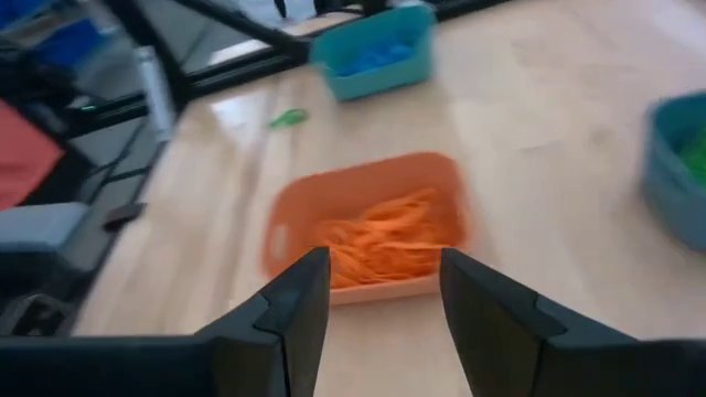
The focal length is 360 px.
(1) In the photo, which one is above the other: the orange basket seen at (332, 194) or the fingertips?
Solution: the orange basket seen at (332, 194)
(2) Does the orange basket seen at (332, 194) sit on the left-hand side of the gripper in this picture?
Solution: yes
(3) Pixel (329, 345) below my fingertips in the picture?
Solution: yes
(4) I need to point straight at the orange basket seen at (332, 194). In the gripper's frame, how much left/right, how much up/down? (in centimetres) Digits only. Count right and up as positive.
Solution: [-3.1, -5.0]
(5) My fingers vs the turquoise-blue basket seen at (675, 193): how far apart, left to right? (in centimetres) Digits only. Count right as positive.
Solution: 18.8
